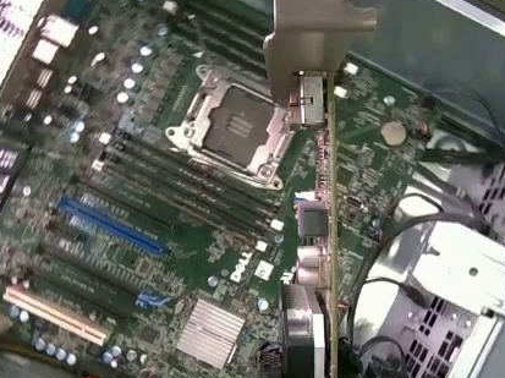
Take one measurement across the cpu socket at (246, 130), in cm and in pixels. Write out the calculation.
Physical size: about 8.4 cm
Edges: (190, 105), (287, 148)
Size in the image = sqrt((287 - 190)^2 + (148 - 105)^2) = 106 px
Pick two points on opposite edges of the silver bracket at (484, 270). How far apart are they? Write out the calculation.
Physical size: about 4.7 cm
Edges: (466, 308), (497, 243)
Size in the image = sqrt((497 - 466)^2 + (308 - 243)^2) = 72 px
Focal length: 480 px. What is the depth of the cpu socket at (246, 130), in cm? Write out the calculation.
Depth = focal length * physical size / size in the image = 480 * 8.4 / 106 = 38.0 cm
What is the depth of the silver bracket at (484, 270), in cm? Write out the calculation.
Depth = focal length * physical size / size in the image = 480 * 4.7 / 72 = 31.3 cm
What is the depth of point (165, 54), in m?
0.39
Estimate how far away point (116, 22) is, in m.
0.38
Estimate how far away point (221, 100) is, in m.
0.38
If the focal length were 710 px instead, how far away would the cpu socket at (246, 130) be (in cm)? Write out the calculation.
Depth = focal length * physical size / size in the image = 710 * 8.4 / 106 = 56.3 cm
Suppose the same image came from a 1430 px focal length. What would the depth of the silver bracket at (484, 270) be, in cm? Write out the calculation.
Depth = focal length * physical size / size in the image = 1430 * 4.7 / 72 = 93.3 cm
